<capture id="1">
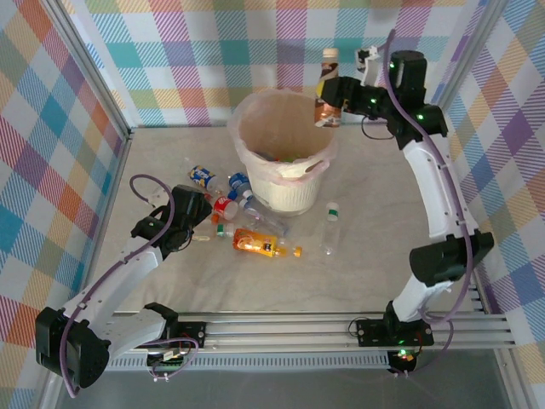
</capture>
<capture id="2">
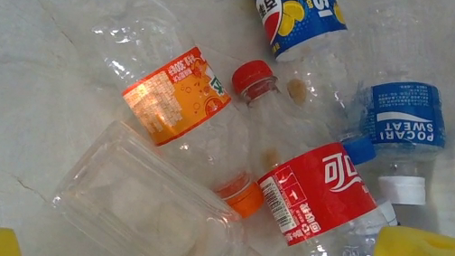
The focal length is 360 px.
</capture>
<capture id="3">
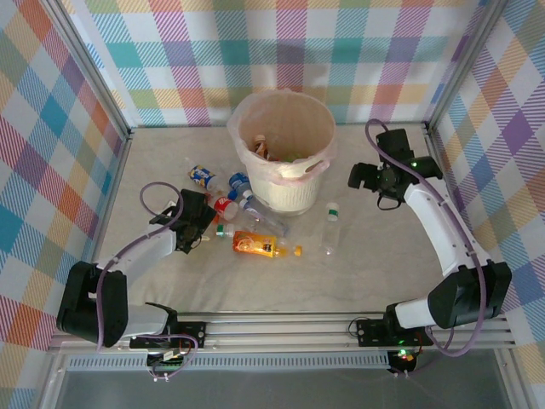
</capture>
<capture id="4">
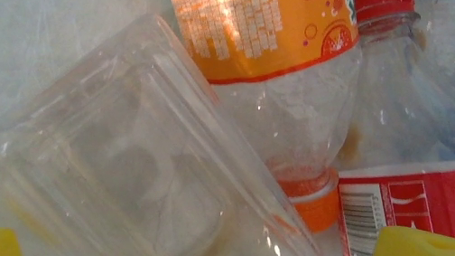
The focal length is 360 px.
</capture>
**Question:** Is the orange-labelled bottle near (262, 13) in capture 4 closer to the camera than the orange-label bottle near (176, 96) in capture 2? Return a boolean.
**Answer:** true

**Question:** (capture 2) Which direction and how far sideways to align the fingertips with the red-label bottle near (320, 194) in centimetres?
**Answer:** right 7.4 centimeters

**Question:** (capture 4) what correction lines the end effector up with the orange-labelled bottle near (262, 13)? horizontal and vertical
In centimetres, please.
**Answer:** right 1.9 centimeters, up 5.4 centimeters

